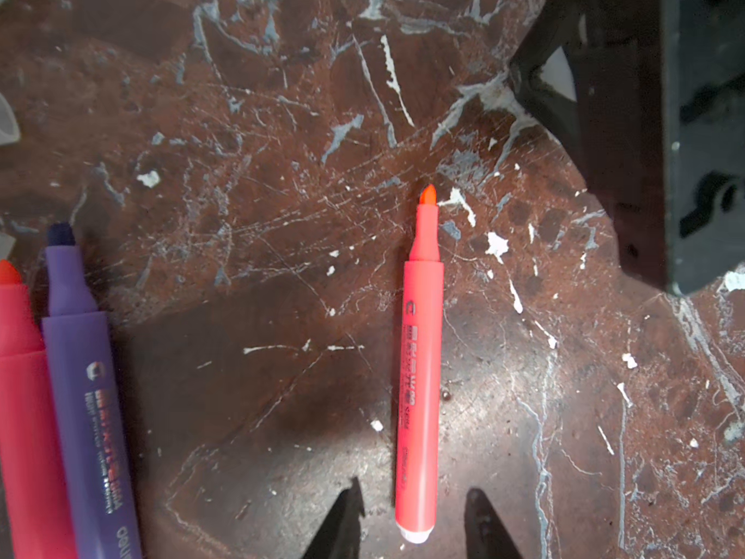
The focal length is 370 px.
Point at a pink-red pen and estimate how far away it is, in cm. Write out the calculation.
Location: (420, 372)
Endpoints: (414, 542), (427, 187)
Apparent size = sqrt((427 - 414)^2 + (542 - 187)^2) = 355 px
Actual size ≈ 12.4 cm
Depth = focal length * actual size / apparent size = 370 * 12.4 / 355 = 12.9 cm
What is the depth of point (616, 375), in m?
0.17
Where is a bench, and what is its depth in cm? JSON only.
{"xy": [231, 146], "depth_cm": 12.8}
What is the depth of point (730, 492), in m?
0.19
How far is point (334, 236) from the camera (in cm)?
13.7
